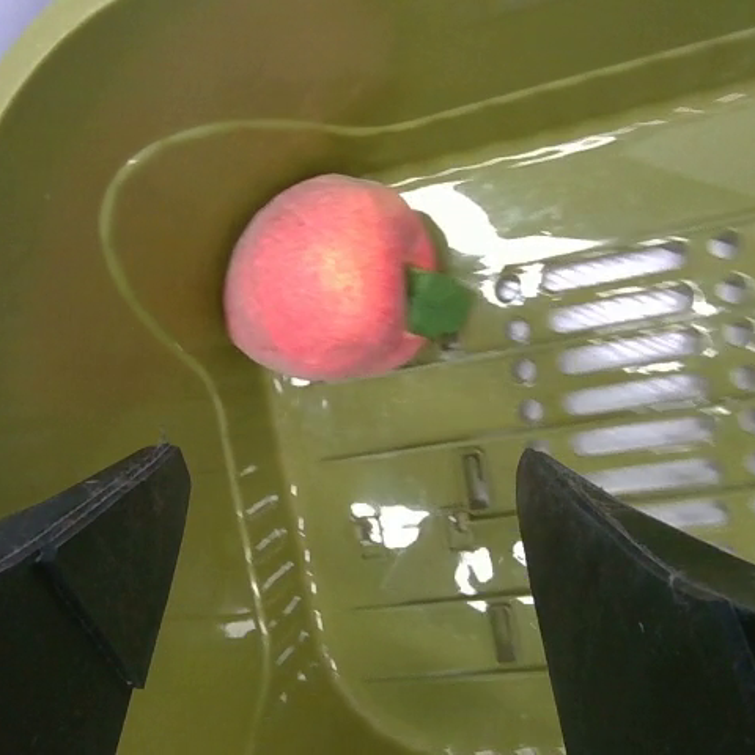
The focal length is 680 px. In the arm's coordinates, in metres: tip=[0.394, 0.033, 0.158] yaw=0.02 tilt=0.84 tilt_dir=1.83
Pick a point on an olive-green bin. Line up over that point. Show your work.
Olive-green bin: pixel (40, 238)
Where the gripper would land: (443, 404)
Offset right in the image ≈ -0.079 m
Offset up in the image ≈ 0.052 m
Image right, in the arm's axes = (cos(yaw), sin(yaw)) = (cos(0.02), sin(0.02)) = (1.000, 0.020)
Image up, in the arm's axes = (-sin(yaw), cos(yaw)) = (-0.020, 1.000)
Move = offset right · image right + offset up · image up = -0.079 · (1.000, 0.020) + 0.052 · (-0.020, 1.000) = (-0.080, 0.050) m
Target = tip + move = (0.394, 0.033) + (-0.080, 0.050) = (0.314, 0.083) m
Distance to move = √((-0.080)² + 0.050²) = 0.094 m
Lined up before the move (within 0.02 m)? 0.094 ≥ 0.02, so no
